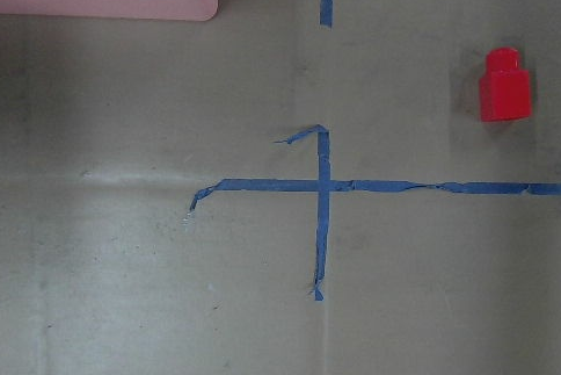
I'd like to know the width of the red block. 4.0 cm.
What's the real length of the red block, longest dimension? 6.0 cm.
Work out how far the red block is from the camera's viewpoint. 43.5 cm.
